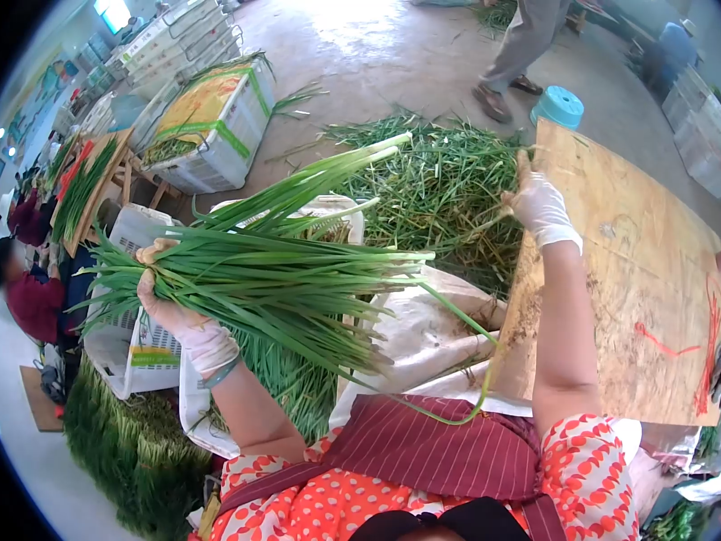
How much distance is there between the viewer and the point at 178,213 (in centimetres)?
118.0

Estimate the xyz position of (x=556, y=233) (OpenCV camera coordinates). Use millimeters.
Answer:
(216, -41, 249)

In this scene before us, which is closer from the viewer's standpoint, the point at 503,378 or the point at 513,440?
the point at 513,440

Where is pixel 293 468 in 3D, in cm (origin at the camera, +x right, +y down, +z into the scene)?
(-6.9, 18.6, 20.7)

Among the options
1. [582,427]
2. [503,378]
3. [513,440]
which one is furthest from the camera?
[503,378]

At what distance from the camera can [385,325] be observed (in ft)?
1.512

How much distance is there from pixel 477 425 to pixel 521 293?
0.234 m

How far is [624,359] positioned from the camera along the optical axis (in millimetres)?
304

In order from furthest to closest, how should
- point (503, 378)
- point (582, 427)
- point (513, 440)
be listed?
1. point (503, 378)
2. point (513, 440)
3. point (582, 427)

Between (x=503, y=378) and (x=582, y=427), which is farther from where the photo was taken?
(x=503, y=378)

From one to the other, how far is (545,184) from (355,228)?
40.9 cm

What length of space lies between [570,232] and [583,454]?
0.238 m

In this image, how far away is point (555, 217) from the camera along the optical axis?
253 millimetres

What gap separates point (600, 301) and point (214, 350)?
0.592 meters

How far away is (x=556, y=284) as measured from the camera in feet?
0.822

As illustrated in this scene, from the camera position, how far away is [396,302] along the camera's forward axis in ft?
1.565

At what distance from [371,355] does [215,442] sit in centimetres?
57.4

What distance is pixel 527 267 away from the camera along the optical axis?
389 mm

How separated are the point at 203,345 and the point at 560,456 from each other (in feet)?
1.223

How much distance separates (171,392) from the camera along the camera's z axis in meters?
0.964

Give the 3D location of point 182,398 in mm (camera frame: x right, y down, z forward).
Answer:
(-488, 338, 574)

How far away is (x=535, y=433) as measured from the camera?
0.666 ft
